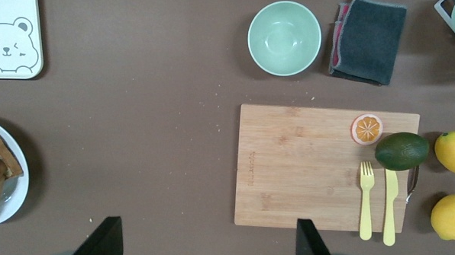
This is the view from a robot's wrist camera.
**Question:** Are the gripper fingertips closer than 99cm to the green bowl located at [285, 33]?
**Answer:** yes

**Question:** Are the gripper fingertips closer than 20cm to the cutting board located at [300, 157]?
**Answer:** no

